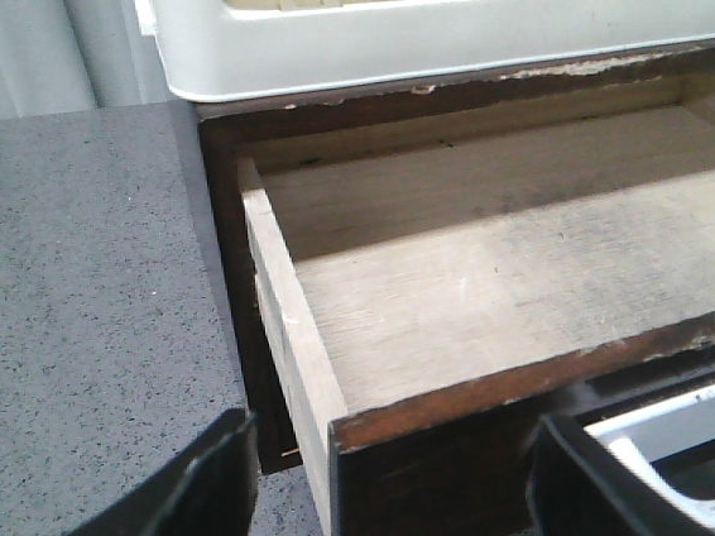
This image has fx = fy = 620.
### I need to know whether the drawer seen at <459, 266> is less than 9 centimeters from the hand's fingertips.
no

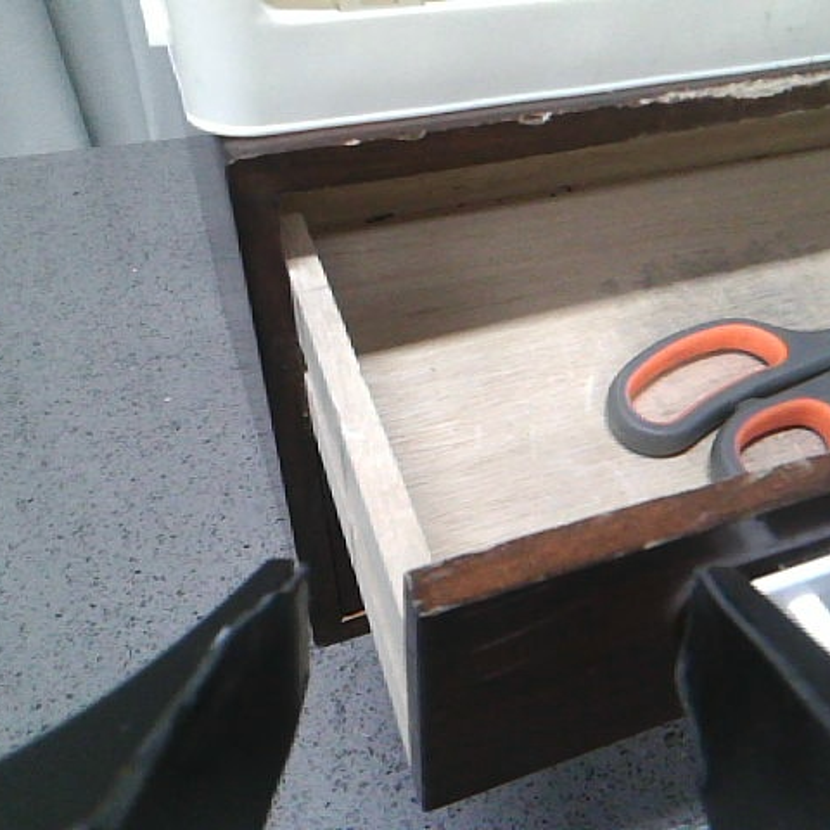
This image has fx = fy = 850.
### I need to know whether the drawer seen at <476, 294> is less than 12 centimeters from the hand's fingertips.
no

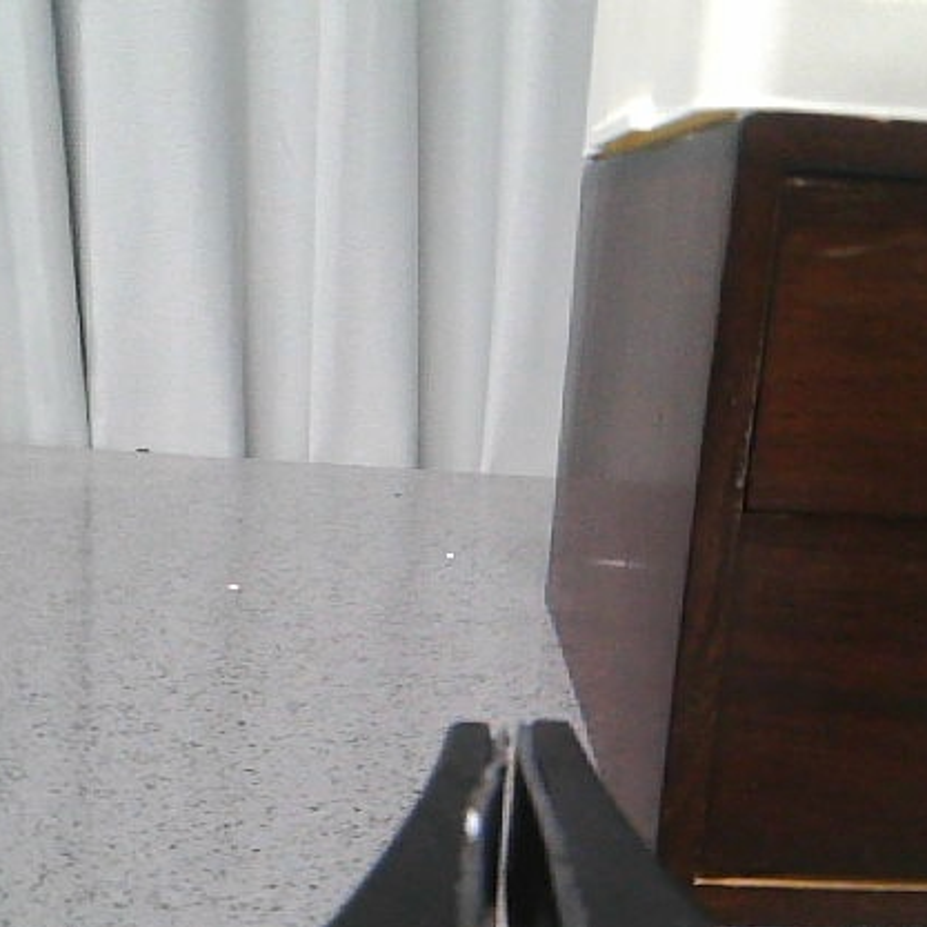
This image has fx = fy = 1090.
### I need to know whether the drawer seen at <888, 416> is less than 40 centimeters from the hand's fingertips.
yes

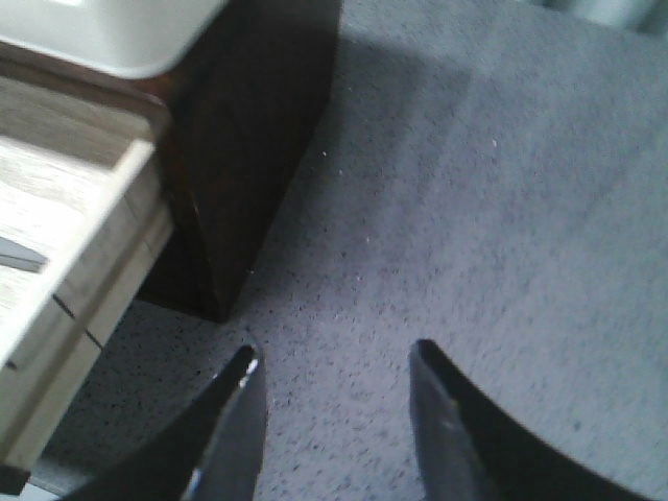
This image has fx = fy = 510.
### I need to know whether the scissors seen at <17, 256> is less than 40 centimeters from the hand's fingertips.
yes

